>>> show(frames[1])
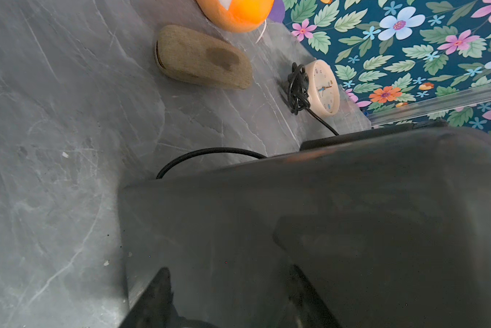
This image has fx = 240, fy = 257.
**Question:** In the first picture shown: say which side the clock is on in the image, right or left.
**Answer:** right

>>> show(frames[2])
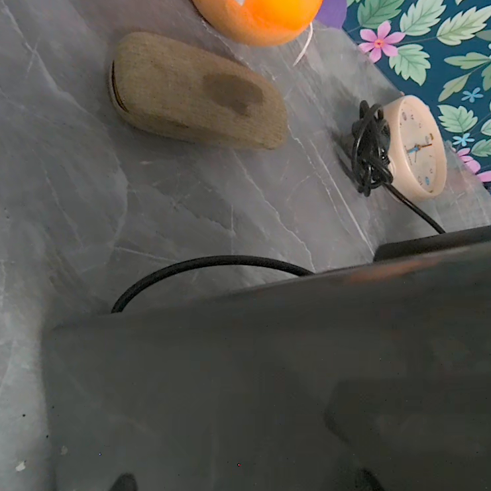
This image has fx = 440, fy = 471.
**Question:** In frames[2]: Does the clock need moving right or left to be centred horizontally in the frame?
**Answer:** left

